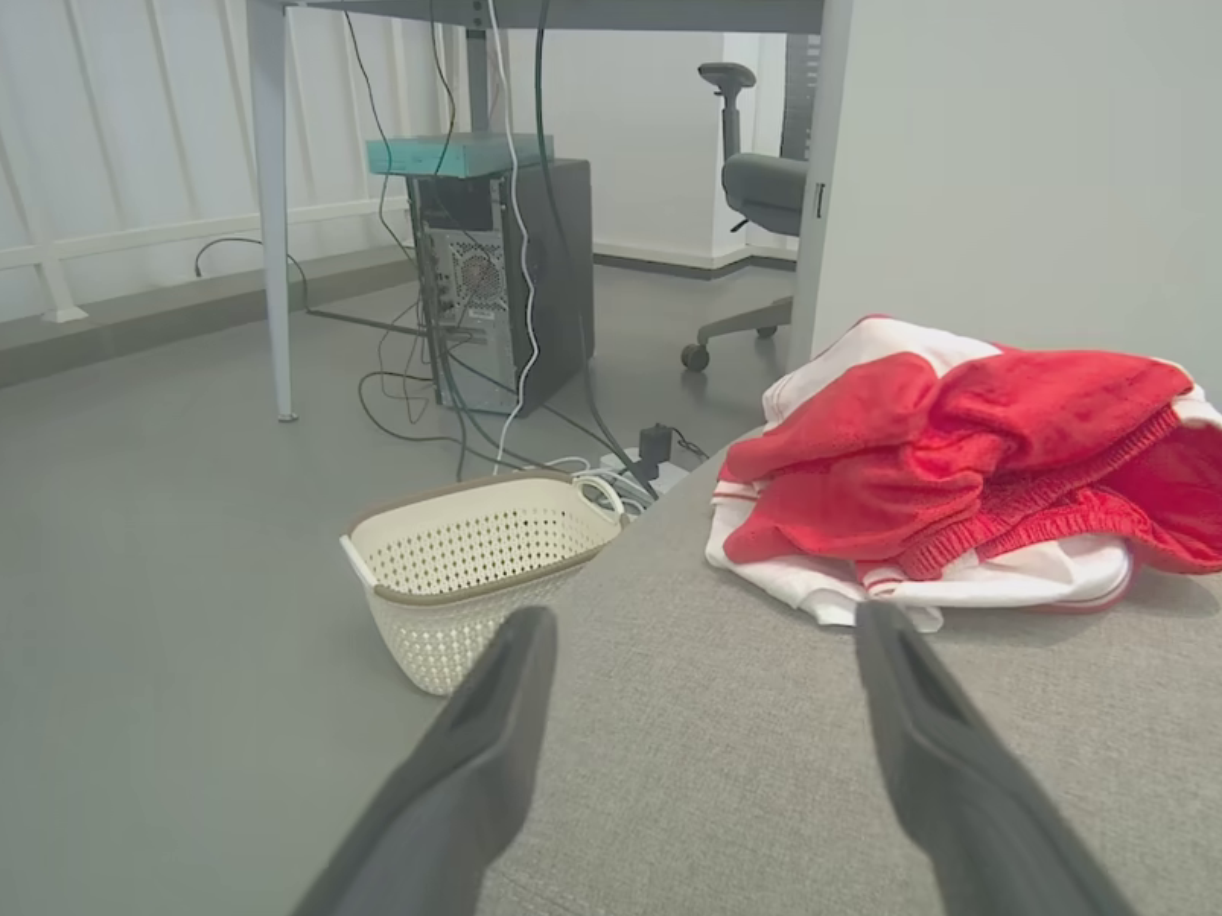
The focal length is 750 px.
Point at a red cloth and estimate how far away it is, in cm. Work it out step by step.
Position in the image: (1012, 452)
Edge pixels: (988, 357), (991, 556)
Size in pixels = sqrt((991 - 988)^2 + (556 - 357)^2) = 199 px
Actual size: about 9.1 cm
Distance from the camera = focal length * actual size / size in pixels = 750 * 9.1 / 199 = 34.3 cm
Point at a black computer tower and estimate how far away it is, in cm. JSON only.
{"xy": [470, 254], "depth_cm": 107.6}
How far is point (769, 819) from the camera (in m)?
0.26
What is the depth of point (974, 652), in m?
0.33
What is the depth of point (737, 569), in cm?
36.5
